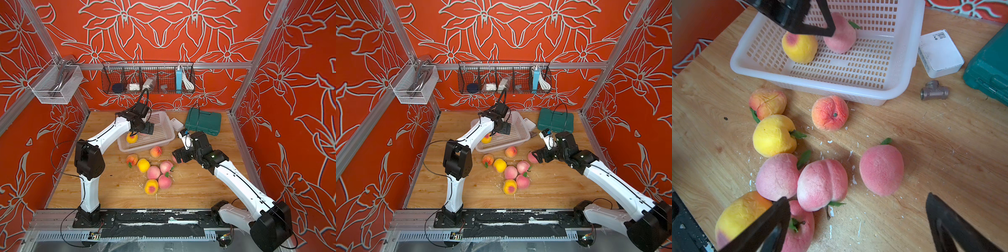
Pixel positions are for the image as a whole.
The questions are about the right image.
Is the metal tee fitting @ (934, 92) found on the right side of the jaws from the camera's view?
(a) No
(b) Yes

(b) Yes

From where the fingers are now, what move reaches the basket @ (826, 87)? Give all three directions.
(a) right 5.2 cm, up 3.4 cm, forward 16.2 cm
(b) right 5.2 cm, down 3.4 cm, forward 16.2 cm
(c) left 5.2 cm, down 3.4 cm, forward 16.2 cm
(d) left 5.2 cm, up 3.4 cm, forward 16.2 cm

(d) left 5.2 cm, up 3.4 cm, forward 16.2 cm

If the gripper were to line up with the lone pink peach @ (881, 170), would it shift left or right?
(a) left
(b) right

(b) right

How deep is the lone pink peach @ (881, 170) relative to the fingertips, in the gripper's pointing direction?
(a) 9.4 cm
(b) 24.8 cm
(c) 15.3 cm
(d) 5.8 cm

(a) 9.4 cm

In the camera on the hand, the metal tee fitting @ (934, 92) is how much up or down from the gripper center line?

Up 1.2 cm.

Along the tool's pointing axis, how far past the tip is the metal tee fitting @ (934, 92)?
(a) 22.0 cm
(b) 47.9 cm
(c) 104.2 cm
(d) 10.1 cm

(a) 22.0 cm

